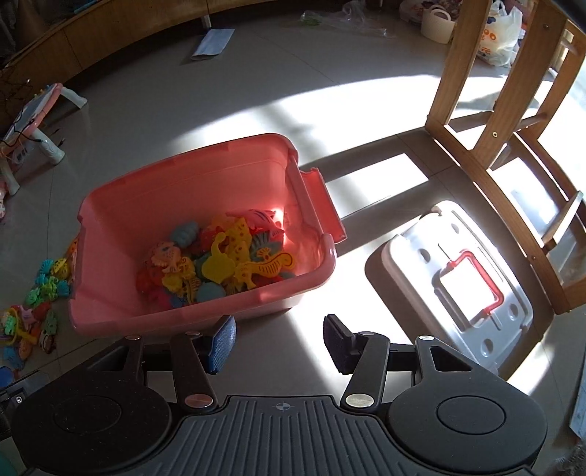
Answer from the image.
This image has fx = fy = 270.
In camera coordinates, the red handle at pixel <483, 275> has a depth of 32.8 centimeters.
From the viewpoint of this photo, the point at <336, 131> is 52.0 centimeters away.
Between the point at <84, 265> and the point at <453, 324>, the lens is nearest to the point at <84, 265>.
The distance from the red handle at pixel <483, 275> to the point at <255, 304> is 34.5 centimeters.
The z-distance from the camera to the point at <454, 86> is 36.8 centimeters.
